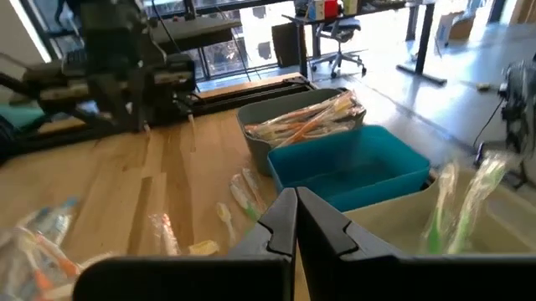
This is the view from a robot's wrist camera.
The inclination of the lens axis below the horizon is 34 deg.
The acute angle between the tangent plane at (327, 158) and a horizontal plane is 81 deg.
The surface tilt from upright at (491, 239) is 9 deg.
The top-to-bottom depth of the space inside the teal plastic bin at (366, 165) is 2.7 inches.
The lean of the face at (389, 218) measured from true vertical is 6 deg.
